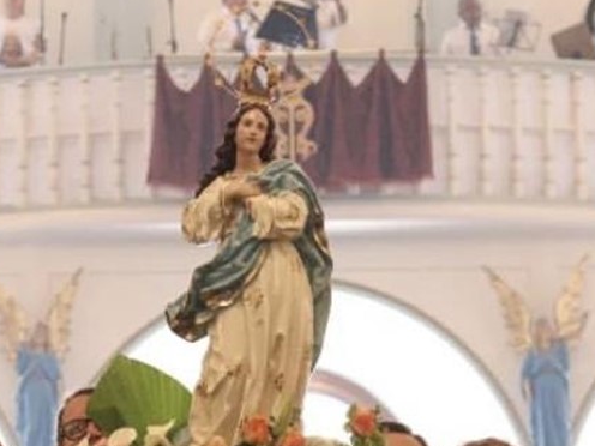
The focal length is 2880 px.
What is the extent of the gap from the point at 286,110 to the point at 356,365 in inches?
111

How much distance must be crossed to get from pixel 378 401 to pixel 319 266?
14717mm

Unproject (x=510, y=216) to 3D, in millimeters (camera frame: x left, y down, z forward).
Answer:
(-1592, -49, 21604)

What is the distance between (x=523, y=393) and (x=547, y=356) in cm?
36

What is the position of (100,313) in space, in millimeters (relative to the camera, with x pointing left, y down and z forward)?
(1507, 691, 22004)

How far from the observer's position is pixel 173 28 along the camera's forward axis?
934 inches

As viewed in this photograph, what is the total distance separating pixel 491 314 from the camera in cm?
2210

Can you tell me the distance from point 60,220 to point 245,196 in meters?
13.2

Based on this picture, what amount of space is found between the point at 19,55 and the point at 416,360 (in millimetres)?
3952

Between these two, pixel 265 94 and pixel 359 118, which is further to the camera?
pixel 359 118

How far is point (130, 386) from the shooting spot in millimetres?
8139

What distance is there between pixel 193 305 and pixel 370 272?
45.0ft

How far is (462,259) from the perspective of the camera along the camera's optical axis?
2215 centimetres

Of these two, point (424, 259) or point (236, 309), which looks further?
point (424, 259)

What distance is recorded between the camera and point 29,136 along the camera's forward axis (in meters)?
21.8

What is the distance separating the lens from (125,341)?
21.9m

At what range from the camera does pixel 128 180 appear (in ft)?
70.5

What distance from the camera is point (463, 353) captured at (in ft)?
72.3

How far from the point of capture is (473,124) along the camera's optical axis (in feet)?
70.9

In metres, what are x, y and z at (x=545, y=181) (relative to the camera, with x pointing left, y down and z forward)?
(-1.86, -0.31, 21.74)
